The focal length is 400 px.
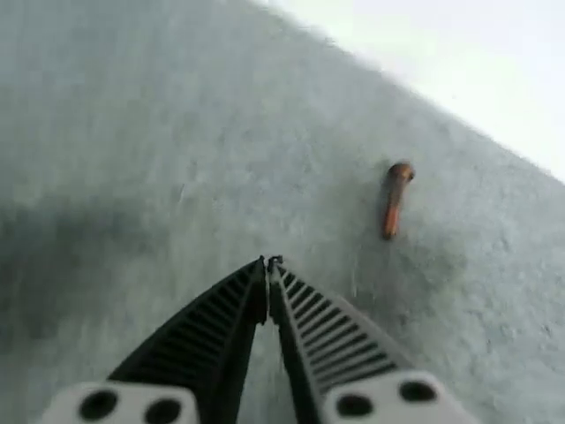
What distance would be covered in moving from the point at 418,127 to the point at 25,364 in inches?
14.59

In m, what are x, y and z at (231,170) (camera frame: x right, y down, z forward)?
(-0.032, -0.026, 0.257)

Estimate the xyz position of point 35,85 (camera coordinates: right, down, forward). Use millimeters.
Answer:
(-141, -73, 229)

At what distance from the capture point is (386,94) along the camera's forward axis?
0.410 meters

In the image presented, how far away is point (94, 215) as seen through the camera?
0.650ft

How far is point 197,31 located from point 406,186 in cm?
21.7

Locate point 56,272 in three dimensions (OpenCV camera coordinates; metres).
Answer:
(-0.099, 0.027, 0.176)

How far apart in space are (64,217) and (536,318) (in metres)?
0.344

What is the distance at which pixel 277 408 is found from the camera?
18.8 centimetres

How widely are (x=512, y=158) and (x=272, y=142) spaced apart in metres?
0.320

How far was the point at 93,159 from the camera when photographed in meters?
0.217

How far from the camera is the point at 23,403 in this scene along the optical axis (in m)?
0.146

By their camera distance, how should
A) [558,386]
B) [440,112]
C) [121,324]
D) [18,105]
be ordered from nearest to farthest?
[121,324] < [18,105] < [558,386] < [440,112]

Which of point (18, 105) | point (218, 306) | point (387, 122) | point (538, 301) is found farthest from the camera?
point (387, 122)

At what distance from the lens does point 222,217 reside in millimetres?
233

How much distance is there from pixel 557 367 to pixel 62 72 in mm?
401

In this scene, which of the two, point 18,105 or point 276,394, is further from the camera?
point 18,105

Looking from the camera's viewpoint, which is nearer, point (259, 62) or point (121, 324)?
point (121, 324)

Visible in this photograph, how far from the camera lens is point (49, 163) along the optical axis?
20.4cm

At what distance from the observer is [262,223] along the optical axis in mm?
244

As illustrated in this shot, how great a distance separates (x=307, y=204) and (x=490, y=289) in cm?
16.4

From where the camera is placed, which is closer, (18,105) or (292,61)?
(18,105)

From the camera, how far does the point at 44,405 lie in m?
0.149
